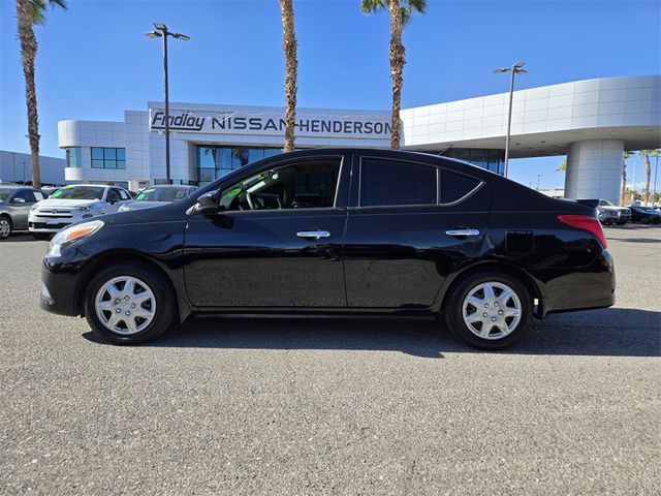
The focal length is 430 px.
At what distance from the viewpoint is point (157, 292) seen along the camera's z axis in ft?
12.6

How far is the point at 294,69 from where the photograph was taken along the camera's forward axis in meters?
14.7

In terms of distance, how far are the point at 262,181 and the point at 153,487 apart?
2.71 m

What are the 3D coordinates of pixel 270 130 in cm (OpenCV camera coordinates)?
(-430, -835, 3050)

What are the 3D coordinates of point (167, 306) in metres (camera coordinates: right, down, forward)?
(-1.47, 0.53, 3.88)

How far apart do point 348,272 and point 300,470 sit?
1882 millimetres

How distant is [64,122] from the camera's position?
42.5 metres

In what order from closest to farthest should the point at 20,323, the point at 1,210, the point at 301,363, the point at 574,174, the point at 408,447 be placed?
the point at 408,447 < the point at 301,363 < the point at 20,323 < the point at 1,210 < the point at 574,174

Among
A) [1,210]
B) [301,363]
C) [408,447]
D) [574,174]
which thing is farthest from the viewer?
[574,174]

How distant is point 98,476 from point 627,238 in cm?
1956

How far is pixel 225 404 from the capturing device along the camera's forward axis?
9.43ft

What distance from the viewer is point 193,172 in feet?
111

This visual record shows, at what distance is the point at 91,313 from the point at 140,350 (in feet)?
1.89

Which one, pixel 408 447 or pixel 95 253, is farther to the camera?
pixel 95 253

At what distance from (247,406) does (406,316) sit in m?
1.71

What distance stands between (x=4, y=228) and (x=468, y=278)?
46.9 ft

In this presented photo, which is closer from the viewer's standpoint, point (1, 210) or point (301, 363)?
point (301, 363)

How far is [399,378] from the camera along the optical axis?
3312 mm

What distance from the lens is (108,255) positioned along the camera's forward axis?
3842 mm

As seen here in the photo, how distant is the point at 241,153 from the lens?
34.1 m

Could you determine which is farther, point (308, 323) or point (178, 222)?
point (308, 323)

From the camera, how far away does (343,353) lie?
382 cm

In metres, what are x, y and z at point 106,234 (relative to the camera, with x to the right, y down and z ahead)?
(-2.00, -0.12, 3.83)
